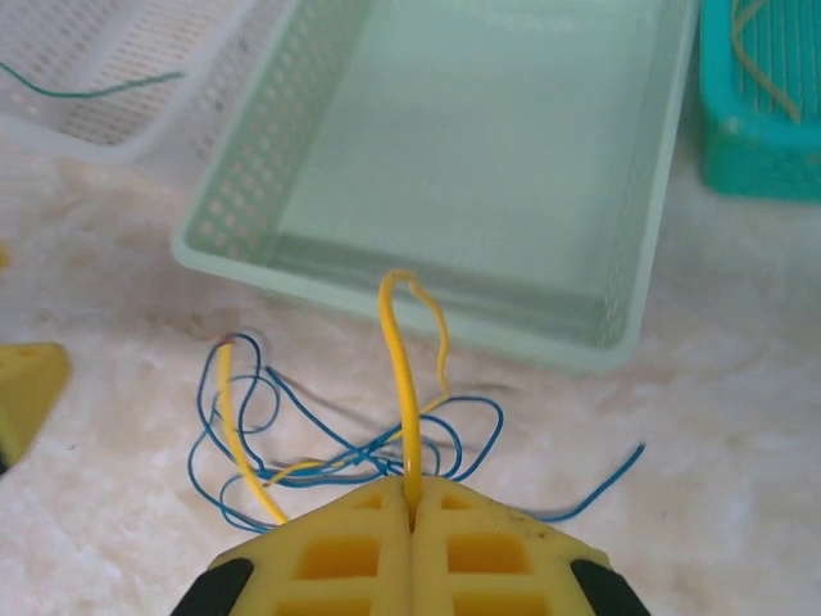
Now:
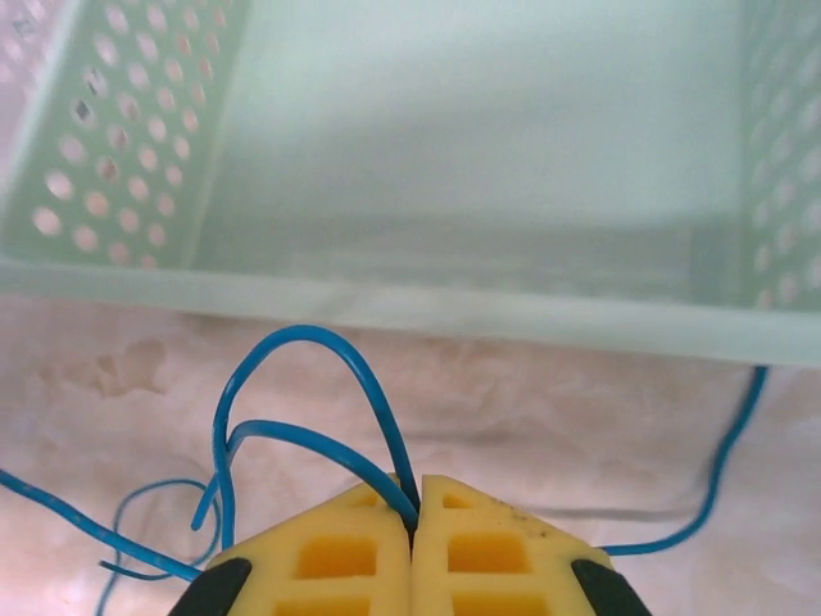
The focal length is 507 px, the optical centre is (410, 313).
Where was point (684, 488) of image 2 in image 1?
[543, 442]
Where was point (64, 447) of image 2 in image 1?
[160, 368]
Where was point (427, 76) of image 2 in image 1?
[441, 175]
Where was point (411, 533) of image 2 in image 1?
on the gripper
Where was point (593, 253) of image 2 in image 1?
[519, 304]
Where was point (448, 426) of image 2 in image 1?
[418, 390]
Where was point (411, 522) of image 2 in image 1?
on the gripper
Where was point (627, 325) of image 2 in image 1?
[512, 339]
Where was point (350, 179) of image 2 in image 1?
[382, 230]
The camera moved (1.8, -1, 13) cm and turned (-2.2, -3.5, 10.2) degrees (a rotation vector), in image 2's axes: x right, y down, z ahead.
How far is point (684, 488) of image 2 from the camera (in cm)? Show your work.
In image 1: (543, 442)
Lens distortion: small
With the camera's turn undone = (543, 442) rotated by (2.2, 3.5, -10.2) degrees = (595, 395)
Parallax in y = 395 - 488 = -93 px
Pixels from centre = 395 - 313 = 82 px
Depth = (focal length * move down - pixels from centre * move ahead) / parallax = (507 * (-1) - 82 * 13) / (-93) = (-507 - 1066) / (-93) = -1573 / (-93) = 16.9 cm
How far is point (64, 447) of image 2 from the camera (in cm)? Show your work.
In image 1: (160, 368)
Lens distortion: small
With the camera's turn undone = (160, 368) rotated by (2.2, 3.5, -10.2) degrees = (210, 387)
Parallax in x = 210 - 64 = 146 px
Pixels from centre = 210 - 410 = -200 px
Depth = (focal length * move right - pixels from centre * move ahead) / parallax = (507 * 1.8 - (-200) * 13) / 146 = (912.6 - (-2600)) / 146 = 3512.6 / 146 = 24.1 cm
